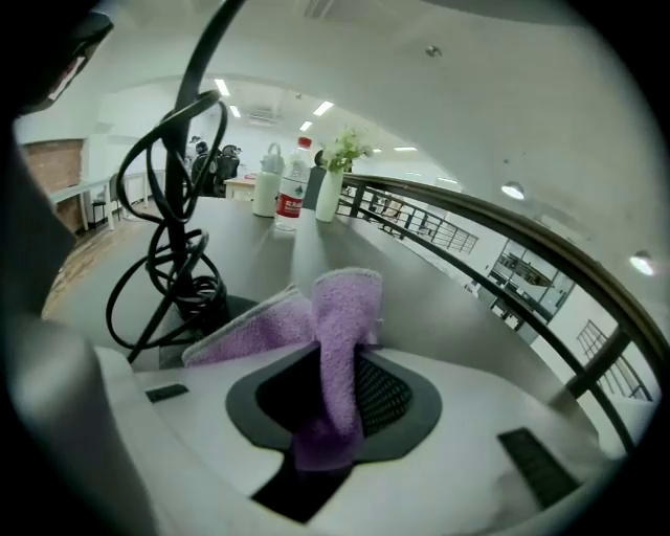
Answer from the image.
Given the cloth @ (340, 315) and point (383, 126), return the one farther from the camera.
point (383, 126)
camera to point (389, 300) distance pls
24.0 centimetres
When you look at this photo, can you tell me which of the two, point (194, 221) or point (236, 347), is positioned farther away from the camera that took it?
point (194, 221)
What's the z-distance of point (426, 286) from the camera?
32.4 centimetres
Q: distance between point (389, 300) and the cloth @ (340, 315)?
17.0 centimetres
